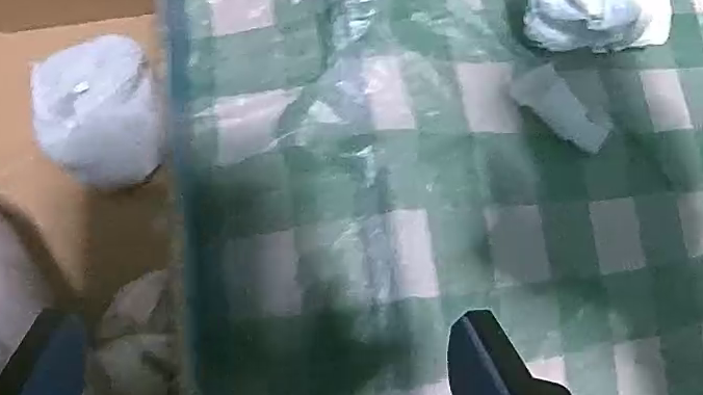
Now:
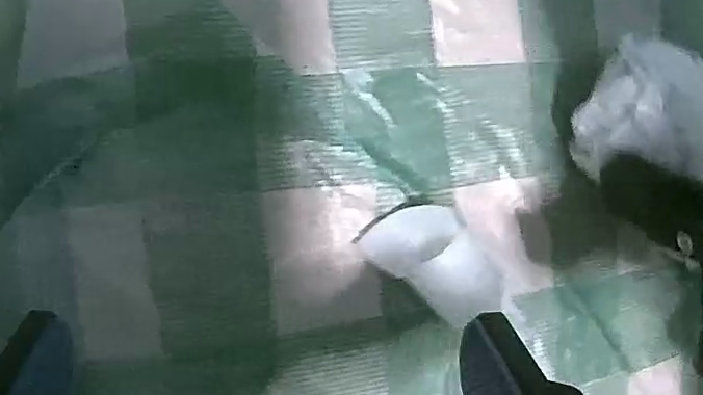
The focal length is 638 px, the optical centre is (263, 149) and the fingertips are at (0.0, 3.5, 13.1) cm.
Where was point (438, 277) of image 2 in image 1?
[557, 108]
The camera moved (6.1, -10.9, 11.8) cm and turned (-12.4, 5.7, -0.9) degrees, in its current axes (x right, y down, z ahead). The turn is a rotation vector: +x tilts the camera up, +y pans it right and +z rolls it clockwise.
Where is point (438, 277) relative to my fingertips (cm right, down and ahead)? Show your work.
In image 1: (557, 108)
Lens distortion: large, but it has little effect on this depth
With the camera's turn undone = (557, 108) rotated by (12.4, -5.7, 0.9) degrees = (494, -26)
Shift in y = -26 − 277 = -303 px
Pixels from centre = -26 − 149 = -175 px
Depth = (focal length × move down − pixels from centre × move ahead) ÷ shift = (638 × (-10.9) − (-175) × 11.8) ÷ (-303) = (-6954.2 − (-2065)) ÷ (-303) = -4889.2 ÷ (-303) = 16.1 cm
Right of the camera ≈ 4.6 cm
Down from the camera ≈ 3.4 cm
From the fingertips = (right, down, depth) − fingertips = (4.6, 3.4, 16.1) − (0.0, 3.5, 13.1) = (4.6, -0.1, 3.0) cm
Between the fingers? no
